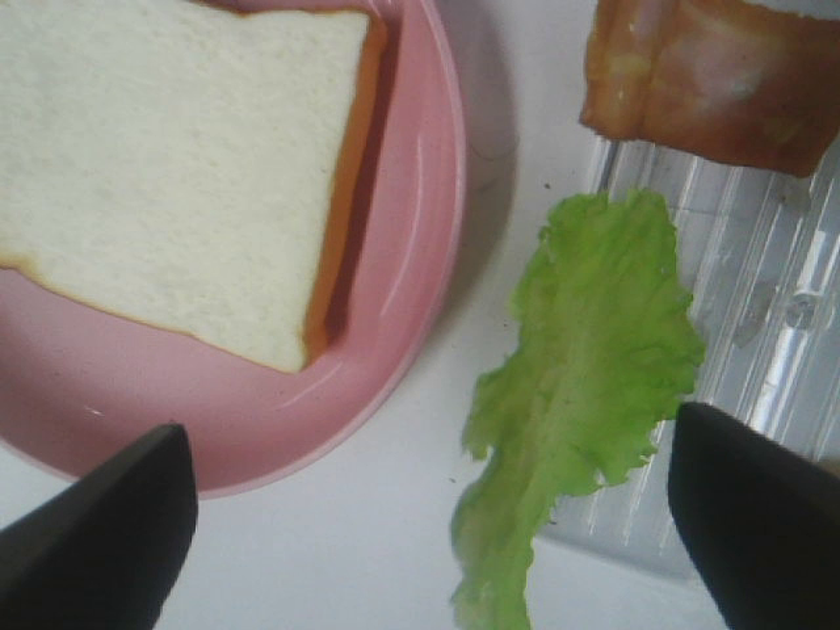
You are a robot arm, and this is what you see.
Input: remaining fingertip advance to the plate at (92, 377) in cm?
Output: About 11.3 centimetres
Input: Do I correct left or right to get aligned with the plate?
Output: Left
